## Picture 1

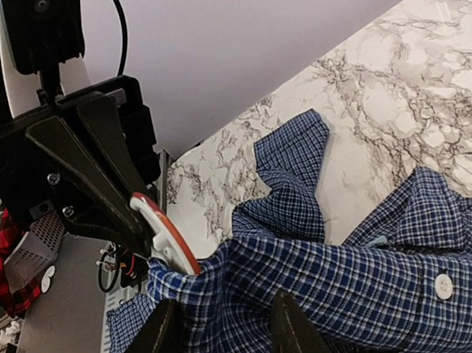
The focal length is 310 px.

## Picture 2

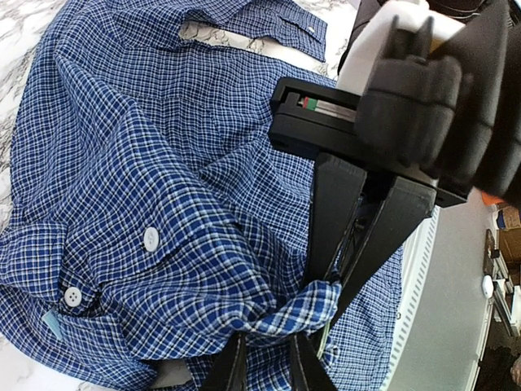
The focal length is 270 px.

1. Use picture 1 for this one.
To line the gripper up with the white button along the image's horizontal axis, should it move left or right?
right
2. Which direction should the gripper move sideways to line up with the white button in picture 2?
left
